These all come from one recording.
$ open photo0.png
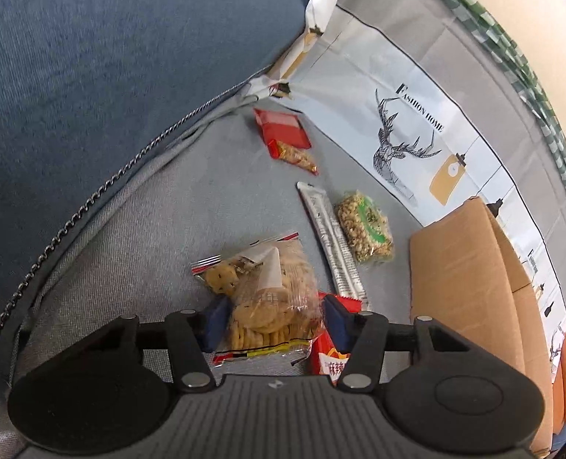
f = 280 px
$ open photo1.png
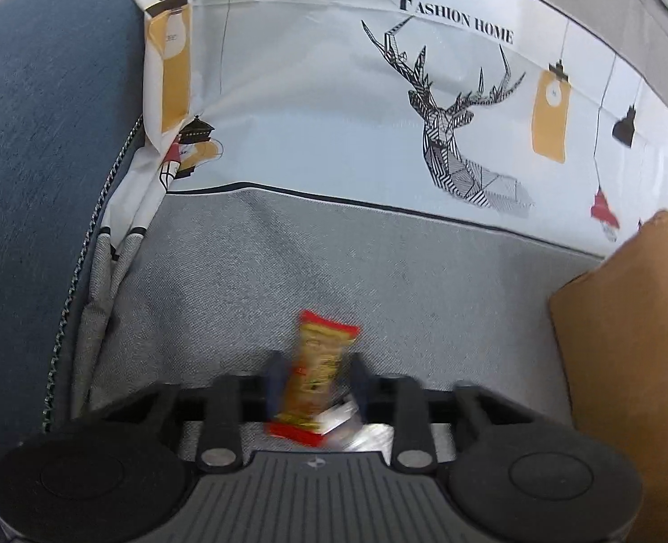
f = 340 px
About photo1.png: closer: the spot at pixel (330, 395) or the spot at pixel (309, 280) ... the spot at pixel (330, 395)
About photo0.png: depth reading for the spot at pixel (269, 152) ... 0.298 m
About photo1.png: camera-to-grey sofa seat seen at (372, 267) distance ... 0.209 m
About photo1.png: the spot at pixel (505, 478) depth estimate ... 0.050 m
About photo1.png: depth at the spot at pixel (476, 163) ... 0.305 m
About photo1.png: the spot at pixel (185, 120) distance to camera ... 0.241 m
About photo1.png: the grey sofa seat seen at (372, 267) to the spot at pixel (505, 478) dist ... 0.165 m
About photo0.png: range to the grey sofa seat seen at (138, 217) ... 0.173 m
